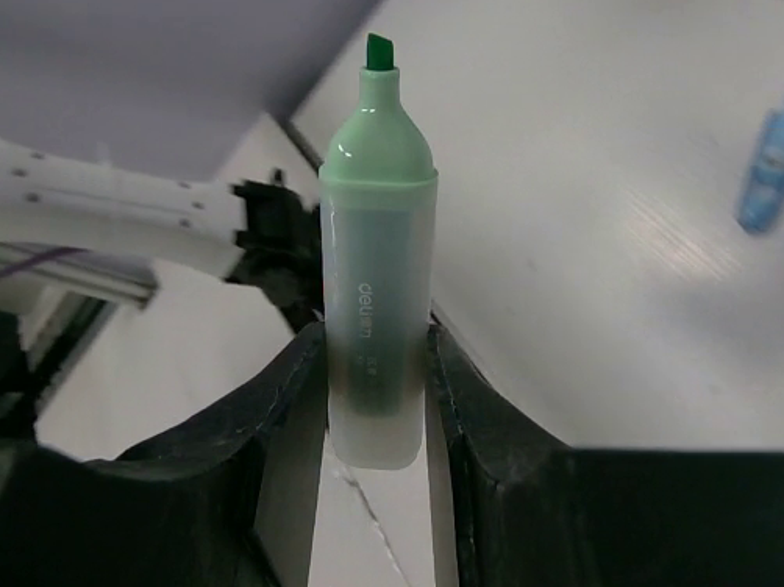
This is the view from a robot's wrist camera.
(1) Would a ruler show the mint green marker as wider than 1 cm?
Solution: yes
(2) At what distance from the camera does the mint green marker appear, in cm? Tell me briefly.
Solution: Maybe 11.6 cm.
